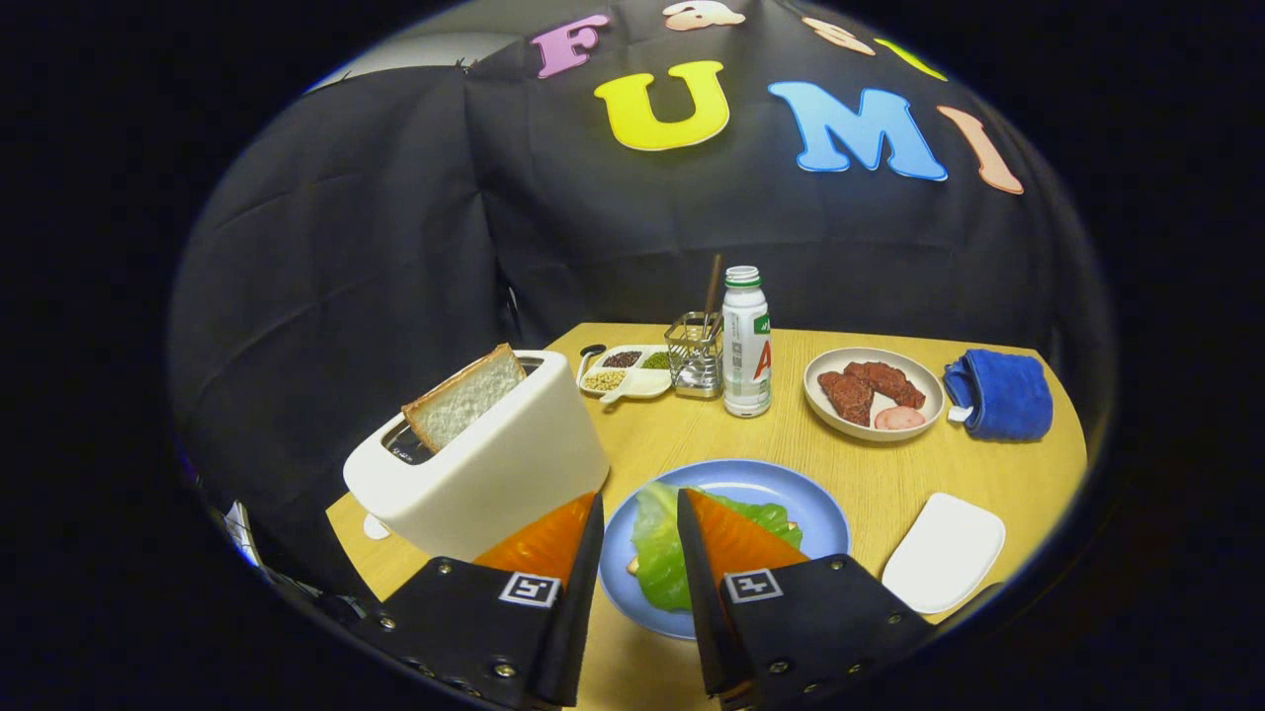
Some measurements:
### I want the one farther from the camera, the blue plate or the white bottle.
The white bottle lies farther out.

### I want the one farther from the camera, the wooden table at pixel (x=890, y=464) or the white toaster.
The wooden table lies farther out.

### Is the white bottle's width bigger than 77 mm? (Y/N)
N

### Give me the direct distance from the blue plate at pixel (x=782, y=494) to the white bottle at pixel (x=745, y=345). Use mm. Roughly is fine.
I'd say 189 mm.

